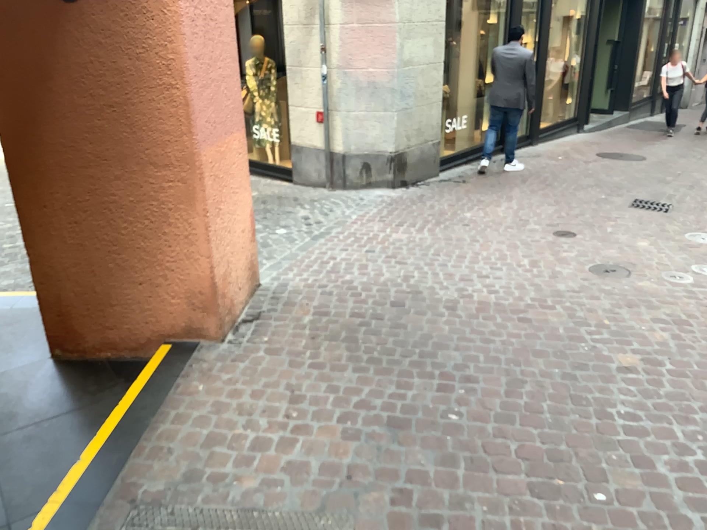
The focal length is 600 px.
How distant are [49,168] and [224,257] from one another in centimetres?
96

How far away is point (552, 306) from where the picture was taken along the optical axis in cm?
368

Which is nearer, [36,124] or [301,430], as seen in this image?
[301,430]

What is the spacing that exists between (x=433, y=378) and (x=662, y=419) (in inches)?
38.8

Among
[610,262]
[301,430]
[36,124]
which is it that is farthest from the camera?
[610,262]

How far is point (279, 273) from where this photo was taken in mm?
4223

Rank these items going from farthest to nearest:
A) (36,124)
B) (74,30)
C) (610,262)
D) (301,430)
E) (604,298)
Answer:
(610,262) → (604,298) → (36,124) → (74,30) → (301,430)

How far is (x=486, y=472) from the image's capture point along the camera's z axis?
86.6 inches

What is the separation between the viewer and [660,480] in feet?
7.13

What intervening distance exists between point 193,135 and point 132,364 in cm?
126

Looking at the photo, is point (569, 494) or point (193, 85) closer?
point (569, 494)

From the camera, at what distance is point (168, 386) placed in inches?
108

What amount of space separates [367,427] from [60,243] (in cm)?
184

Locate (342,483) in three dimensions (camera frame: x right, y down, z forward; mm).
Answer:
(-18, 785, 2148)

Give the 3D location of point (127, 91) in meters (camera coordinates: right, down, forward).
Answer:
(-1.01, -0.80, 2.73)

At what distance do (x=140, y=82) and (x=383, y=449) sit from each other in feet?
6.35

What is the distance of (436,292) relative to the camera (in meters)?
3.89

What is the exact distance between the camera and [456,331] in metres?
3.33

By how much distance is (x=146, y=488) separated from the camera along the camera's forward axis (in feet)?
6.92

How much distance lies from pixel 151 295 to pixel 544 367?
2040 mm

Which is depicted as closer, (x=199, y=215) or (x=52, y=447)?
(x=52, y=447)

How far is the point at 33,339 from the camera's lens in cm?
351

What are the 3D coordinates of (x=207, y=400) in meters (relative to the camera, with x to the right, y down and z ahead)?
(-0.62, 0.60, 2.63)
